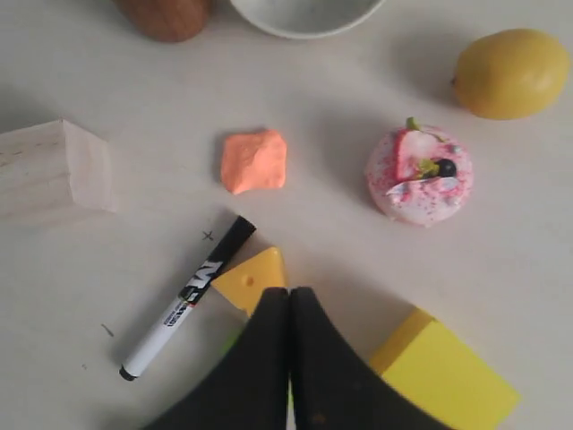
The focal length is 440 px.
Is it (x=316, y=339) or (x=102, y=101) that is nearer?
(x=316, y=339)

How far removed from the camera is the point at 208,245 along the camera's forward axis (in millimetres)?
343

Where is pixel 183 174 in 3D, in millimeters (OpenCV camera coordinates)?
(-81, -19, 354)

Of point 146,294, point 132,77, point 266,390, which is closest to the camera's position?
point 266,390

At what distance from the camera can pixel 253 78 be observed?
35.8cm

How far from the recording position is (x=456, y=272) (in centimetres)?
31.4

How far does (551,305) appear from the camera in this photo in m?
0.302

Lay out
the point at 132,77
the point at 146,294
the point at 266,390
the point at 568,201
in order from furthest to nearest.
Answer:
the point at 132,77, the point at 146,294, the point at 568,201, the point at 266,390

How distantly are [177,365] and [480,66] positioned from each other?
29.8 cm

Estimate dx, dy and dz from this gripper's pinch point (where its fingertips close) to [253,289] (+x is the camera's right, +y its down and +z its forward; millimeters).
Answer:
(-23, 29, 181)

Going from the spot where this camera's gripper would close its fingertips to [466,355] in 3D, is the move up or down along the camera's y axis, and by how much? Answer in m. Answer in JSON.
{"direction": "down", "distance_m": 0.055}

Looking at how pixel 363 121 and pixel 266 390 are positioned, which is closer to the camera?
pixel 266 390

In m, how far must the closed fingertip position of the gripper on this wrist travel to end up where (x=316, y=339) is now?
0.034

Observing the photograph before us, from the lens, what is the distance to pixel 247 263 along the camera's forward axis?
0.997 ft

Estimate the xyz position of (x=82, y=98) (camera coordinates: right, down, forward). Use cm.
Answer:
(-17.1, -8.3, 37.6)

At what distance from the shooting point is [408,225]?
323 mm

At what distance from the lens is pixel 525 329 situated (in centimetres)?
30.2

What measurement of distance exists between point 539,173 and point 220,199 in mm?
234

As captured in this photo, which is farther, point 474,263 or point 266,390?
point 474,263

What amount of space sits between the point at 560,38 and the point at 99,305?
1.329ft

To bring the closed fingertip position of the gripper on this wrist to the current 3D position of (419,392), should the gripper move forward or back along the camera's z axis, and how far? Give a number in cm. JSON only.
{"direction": "forward", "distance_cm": 12.9}

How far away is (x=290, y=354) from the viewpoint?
0.317ft

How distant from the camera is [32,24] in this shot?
0.394m

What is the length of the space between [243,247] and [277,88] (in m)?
0.129

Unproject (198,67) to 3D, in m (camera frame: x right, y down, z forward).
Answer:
(-0.072, -0.107, 0.366)

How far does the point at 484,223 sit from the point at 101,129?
1.013 ft

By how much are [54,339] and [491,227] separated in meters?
0.341
